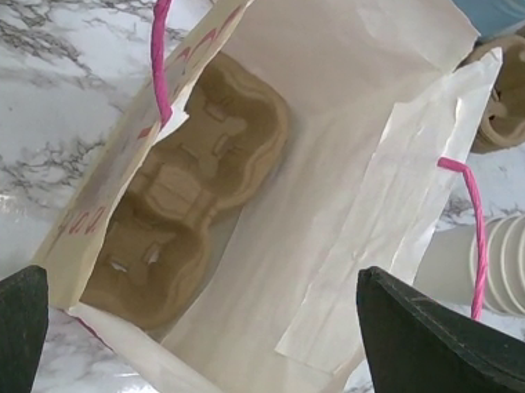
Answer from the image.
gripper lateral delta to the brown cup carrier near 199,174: left 0.6 inches
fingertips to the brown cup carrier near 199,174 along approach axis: 8.5 inches
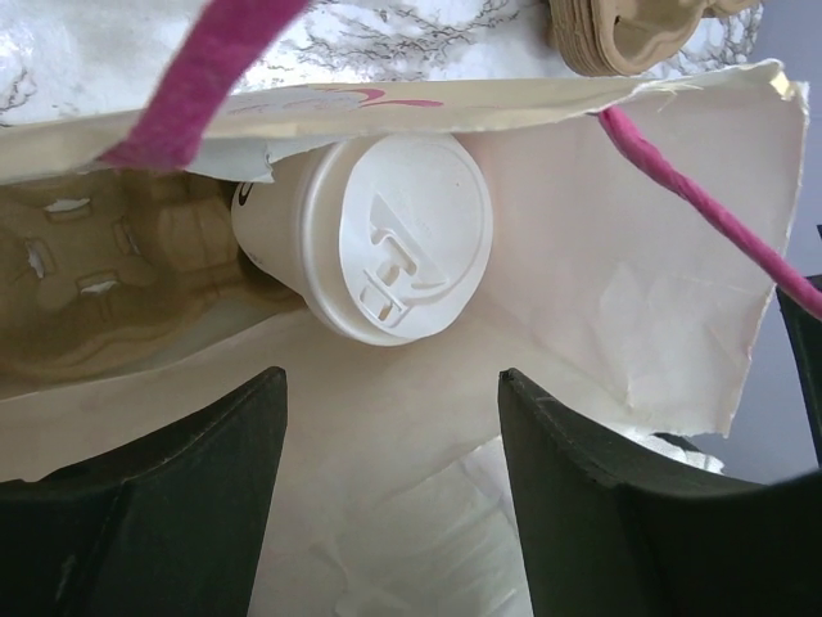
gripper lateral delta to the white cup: left 0.3 inches
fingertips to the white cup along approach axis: 2.3 inches
